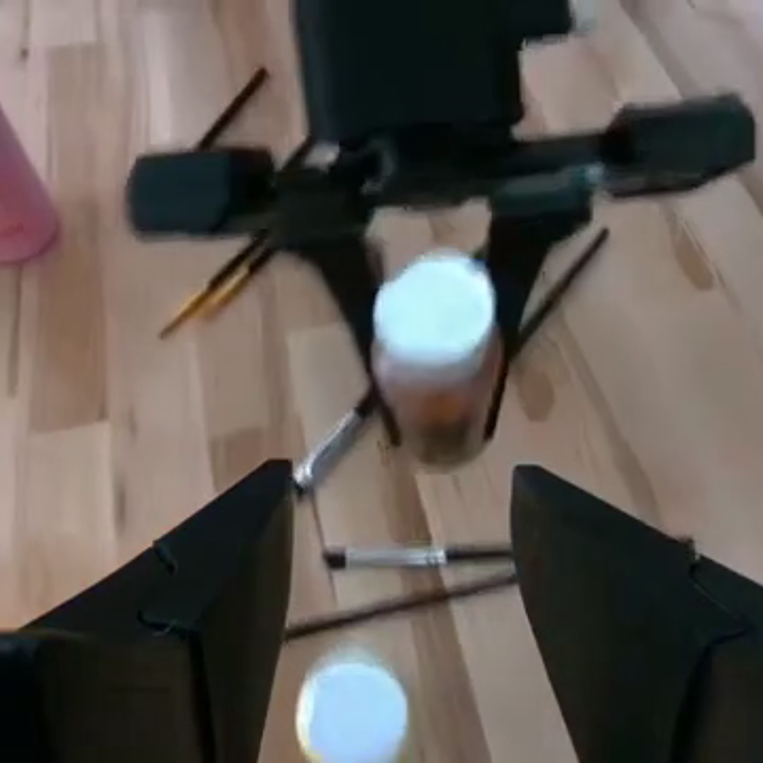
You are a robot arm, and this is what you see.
The gripper-frame move from the fingertips to the yellow bottle at (350, 711) is 0.009 meters left, 0.078 meters down and 0.036 meters forward.
